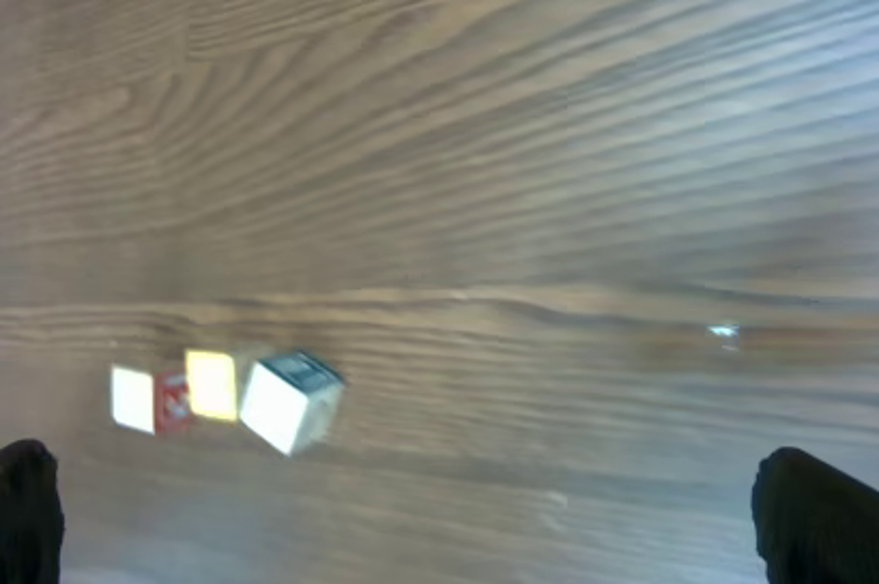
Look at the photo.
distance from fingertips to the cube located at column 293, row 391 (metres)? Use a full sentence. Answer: The straight-line distance between the gripper tips and the cube located at column 293, row 391 is 0.22 metres.
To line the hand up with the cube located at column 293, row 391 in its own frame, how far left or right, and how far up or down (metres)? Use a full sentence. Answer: To line the gripper up with the cube located at column 293, row 391 in its own frame, it should move 0.06 metres left and 0.12 metres down.
